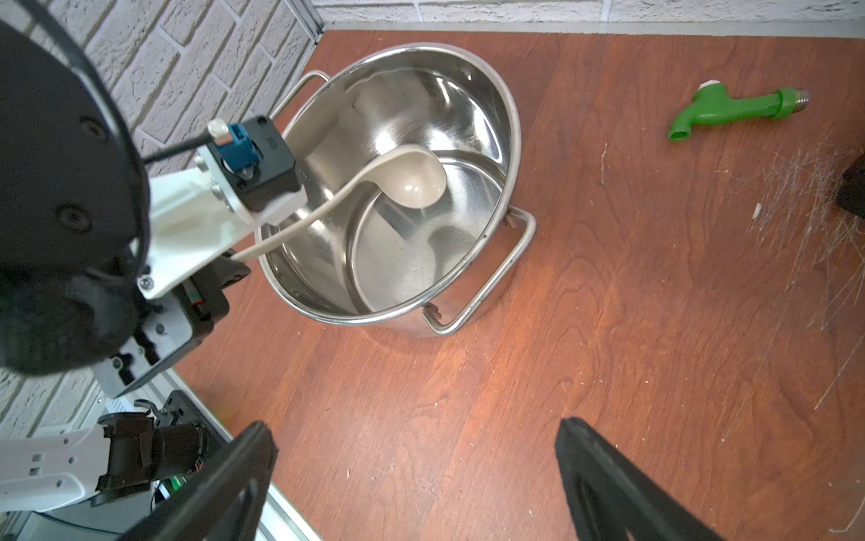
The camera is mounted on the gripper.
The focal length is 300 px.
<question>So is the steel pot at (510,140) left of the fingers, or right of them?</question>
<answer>Right.</answer>
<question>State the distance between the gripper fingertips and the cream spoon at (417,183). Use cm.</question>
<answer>29.9cm.</answer>
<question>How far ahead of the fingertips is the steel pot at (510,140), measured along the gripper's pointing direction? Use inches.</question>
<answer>8.3in.</answer>
